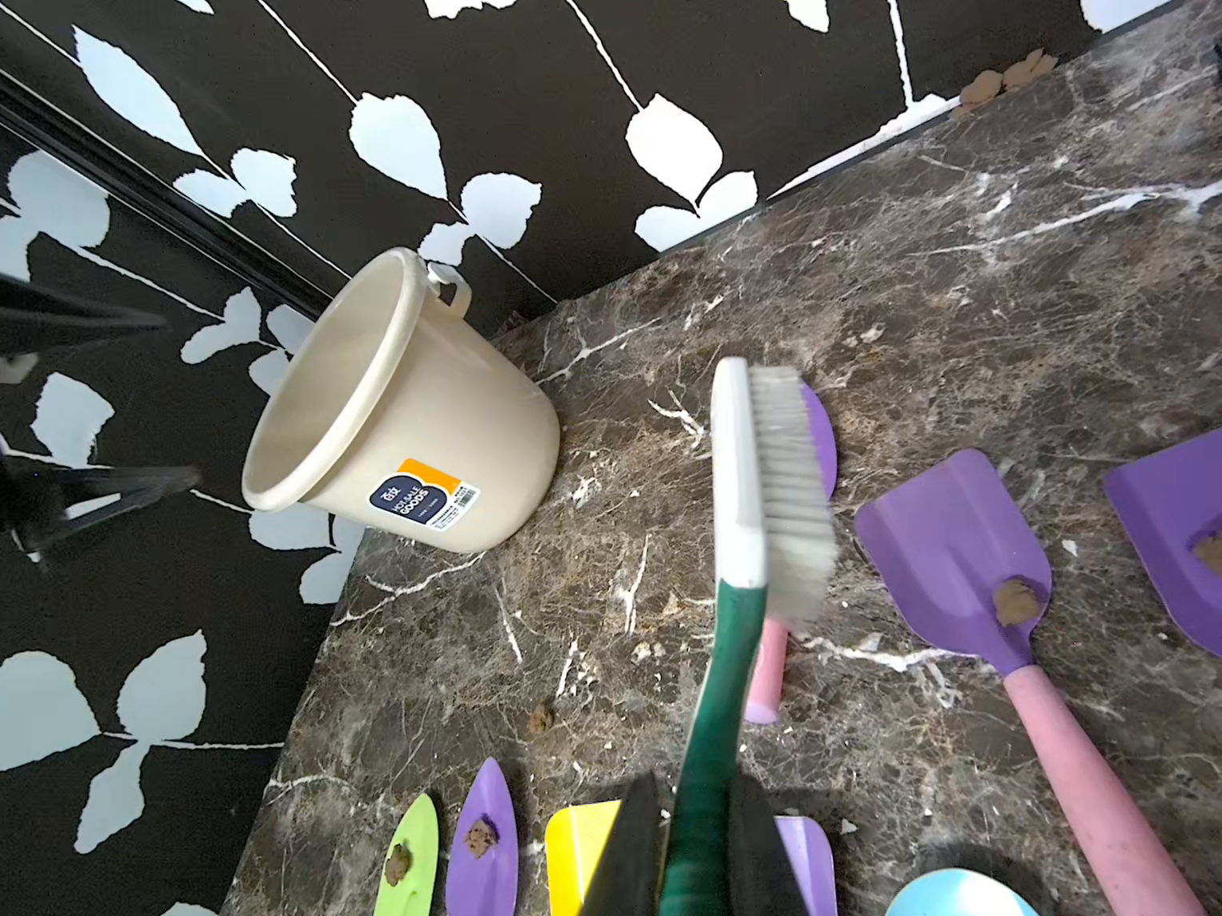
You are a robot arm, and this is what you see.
[request] Mirror this picture across its vertical midline: is the bucket at (406,433) now right or left of centre?
[reply] right
[request] Where would you grab the bucket at (406,433), its right or left side, to pull it in toward the middle of the image?
[reply] right
